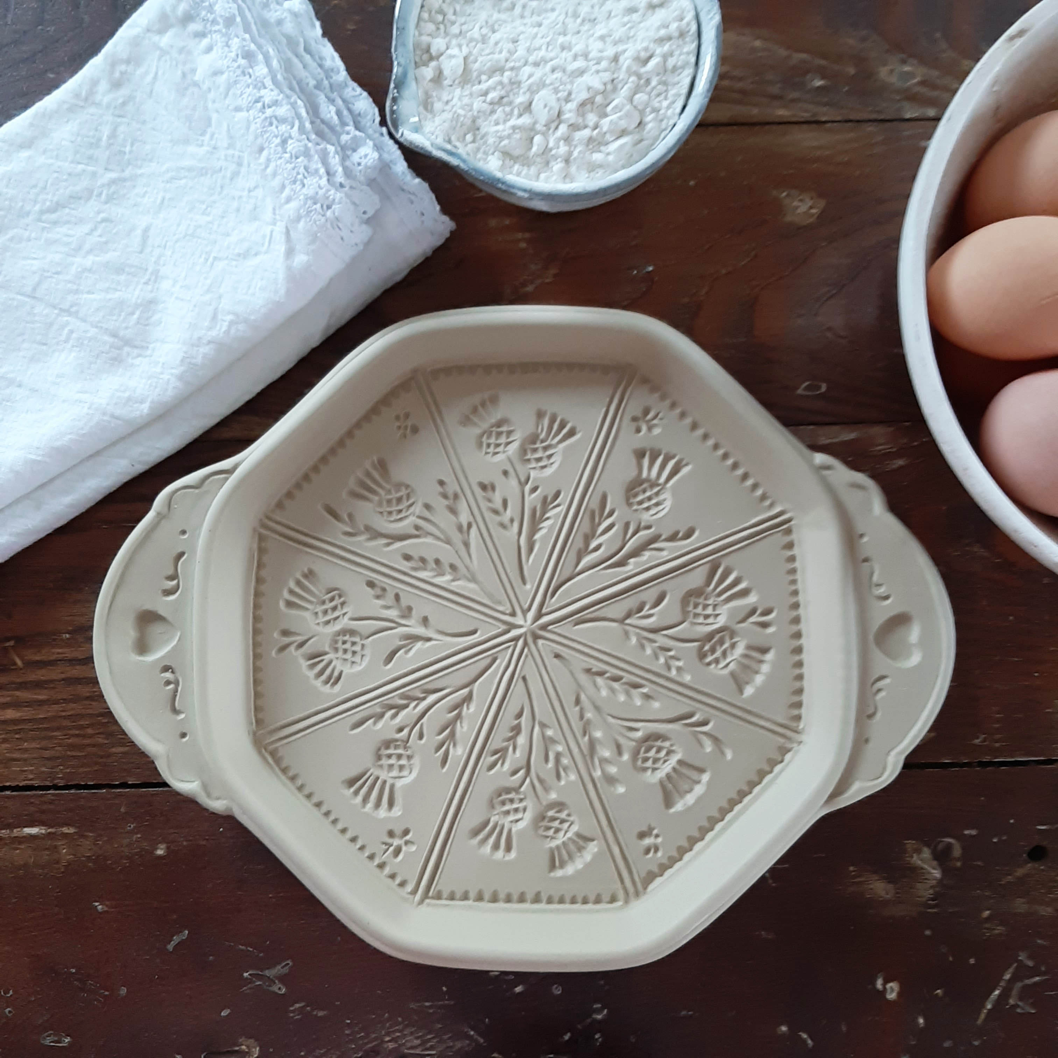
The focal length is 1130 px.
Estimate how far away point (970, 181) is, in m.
0.343
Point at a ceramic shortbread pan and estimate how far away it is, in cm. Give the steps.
Position in the image: (527, 637)
Edge pixels: (95, 637), (952, 643)
Size in the image = √((952 - 95)² + (643 - 637)²) = 857 px
Actual size ≈ 28.5 cm
Depth = focal length × actual size / size in the image = 1130 × 28.5 / 857 = 37.6 cm
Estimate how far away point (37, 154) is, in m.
0.360
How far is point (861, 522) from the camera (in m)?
0.365
